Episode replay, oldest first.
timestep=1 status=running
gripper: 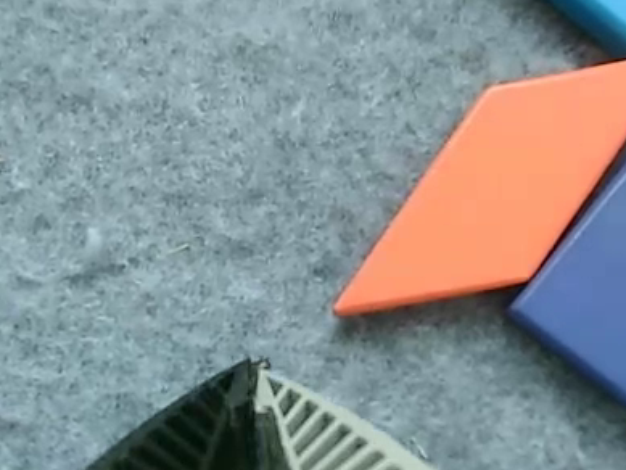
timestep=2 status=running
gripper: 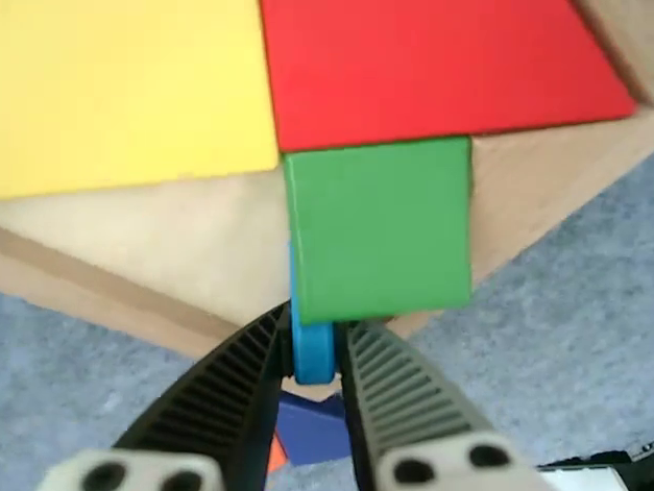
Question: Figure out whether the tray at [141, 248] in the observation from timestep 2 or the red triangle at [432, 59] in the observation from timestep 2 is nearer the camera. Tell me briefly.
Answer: The closer one is the red triangle.

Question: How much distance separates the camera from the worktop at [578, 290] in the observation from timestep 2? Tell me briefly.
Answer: It's roughly 13.9 cm from the lens.

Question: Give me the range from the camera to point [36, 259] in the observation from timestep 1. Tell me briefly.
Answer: The camera is 14.2 cm from point [36, 259] in the observation from timestep 1.

